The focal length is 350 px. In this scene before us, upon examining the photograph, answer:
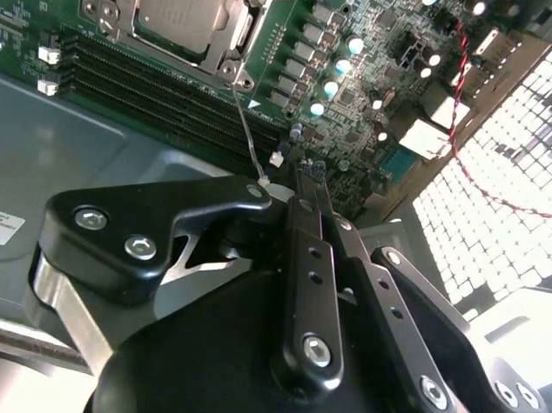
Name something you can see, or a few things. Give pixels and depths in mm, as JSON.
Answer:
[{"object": "board", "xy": [363, 49], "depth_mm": 190}, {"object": "lowered cover", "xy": [230, 36], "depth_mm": 186}, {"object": "cpu", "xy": [180, 16], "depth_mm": 181}]

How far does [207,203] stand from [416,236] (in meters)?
0.135

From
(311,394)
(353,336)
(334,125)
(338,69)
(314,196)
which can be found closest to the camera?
(311,394)

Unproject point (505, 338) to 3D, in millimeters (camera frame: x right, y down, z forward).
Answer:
(83, 48, 124)

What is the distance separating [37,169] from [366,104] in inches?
7.45

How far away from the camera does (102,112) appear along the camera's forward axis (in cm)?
22.6

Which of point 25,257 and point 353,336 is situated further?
point 25,257

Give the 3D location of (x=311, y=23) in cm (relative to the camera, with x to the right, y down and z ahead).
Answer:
(1.9, -9.9, 18.4)

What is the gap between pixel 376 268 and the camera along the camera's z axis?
0.100 m

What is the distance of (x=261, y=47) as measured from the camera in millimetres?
194

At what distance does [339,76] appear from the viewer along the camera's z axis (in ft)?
0.658

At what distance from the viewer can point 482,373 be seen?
8.0 cm

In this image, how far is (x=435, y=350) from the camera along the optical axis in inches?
3.64

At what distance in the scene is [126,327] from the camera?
6.8 cm

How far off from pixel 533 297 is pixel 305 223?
7.4 centimetres

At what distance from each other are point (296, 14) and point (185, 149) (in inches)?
4.44

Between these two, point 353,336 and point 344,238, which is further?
point 344,238

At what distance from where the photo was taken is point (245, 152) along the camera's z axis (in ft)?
0.770
